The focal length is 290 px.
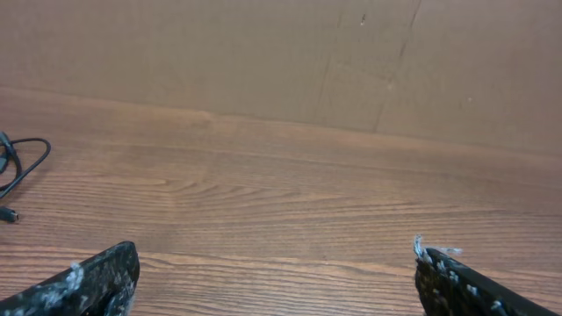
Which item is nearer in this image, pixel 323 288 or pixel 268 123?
pixel 323 288

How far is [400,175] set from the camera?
503 millimetres

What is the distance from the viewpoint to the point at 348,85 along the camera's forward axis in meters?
0.603

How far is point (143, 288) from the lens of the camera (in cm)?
25.0

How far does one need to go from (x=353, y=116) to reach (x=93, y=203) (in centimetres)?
51.1

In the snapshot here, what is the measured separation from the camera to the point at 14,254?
257mm

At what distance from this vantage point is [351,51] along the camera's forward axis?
568mm

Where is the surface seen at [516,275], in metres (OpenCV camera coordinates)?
(0.283, 0.141, 0.341)

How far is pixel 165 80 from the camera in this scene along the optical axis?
1.859 feet

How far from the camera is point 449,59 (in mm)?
590

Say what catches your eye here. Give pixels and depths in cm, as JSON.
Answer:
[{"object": "brown wall", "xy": [264, 53], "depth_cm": 55.7}]

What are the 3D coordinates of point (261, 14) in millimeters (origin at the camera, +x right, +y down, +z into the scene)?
(-38, -265, 522)

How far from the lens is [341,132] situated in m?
0.623

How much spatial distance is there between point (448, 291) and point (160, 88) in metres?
0.602

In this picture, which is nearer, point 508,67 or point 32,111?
point 32,111

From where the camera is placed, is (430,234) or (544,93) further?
(544,93)

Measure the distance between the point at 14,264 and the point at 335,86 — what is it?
55.3 centimetres

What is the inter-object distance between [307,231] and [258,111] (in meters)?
0.340
